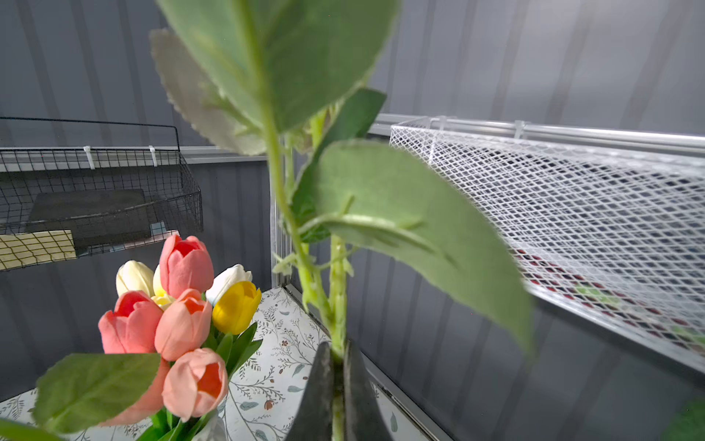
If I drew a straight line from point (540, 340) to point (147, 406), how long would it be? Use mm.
390 mm

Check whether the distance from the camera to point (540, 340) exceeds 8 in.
yes

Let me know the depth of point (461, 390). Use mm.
394 mm

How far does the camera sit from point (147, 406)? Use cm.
15.0 cm

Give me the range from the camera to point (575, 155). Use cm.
21.7 cm

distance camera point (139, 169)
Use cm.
47.8 cm

